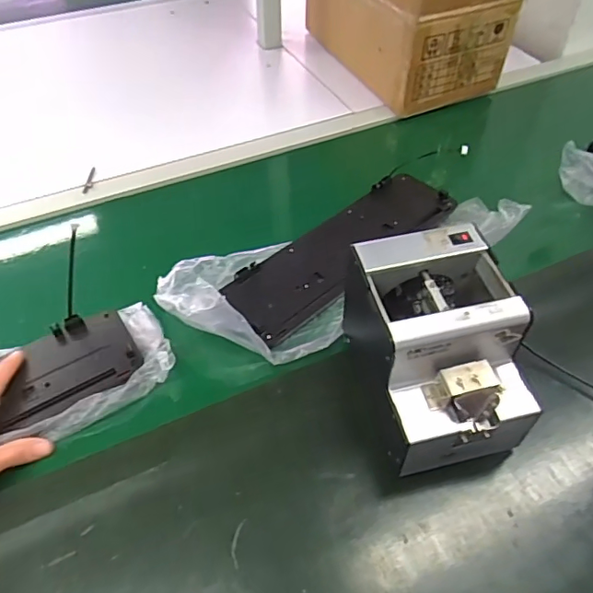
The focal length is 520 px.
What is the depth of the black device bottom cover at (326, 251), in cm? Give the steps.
Edges: (245, 319), (424, 182)
True span ≈ 30.0 cm
Span in pixels = √((424 - 245)² + (319 - 182)²) = 225 px
Depth = focal length · true span / span in pixels = 520 · 30.0 / 225 = 69.3 cm
